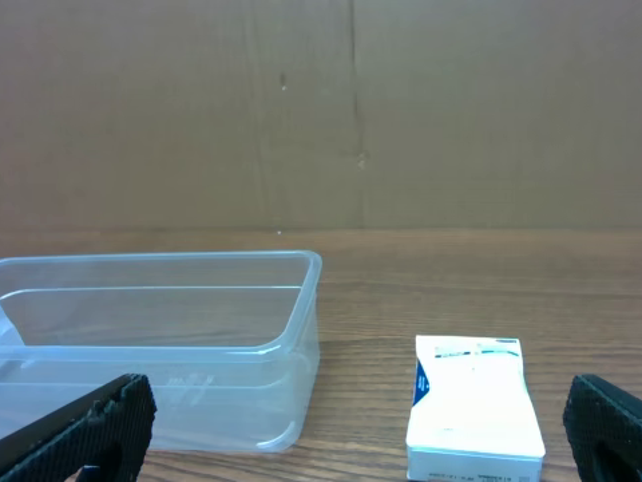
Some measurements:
Measure how far the container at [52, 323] is from the gripper's fingertips. Report lengths in cm. Roughly is fine. 45 centimetres.
To have my jaws aim straight at the white box at [474, 434], which way in my camera view: up or down? Down.
how far sideways is the white box at [474, 434] from the tool tip
Report lengths in cm. Roughly is fine. Right by 7 centimetres.
Looking down the gripper's axis, how far ahead of the tips is the white box at [474, 434], in cm? Roughly is fine. 12 centimetres.
